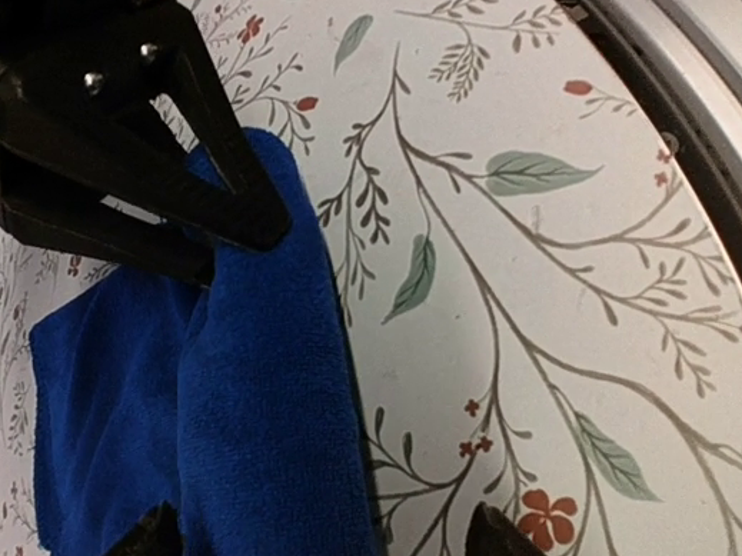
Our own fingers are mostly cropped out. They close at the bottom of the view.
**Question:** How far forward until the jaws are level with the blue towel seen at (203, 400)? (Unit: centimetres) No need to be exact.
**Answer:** Looks like 3 centimetres.

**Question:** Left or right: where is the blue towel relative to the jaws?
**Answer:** Left!

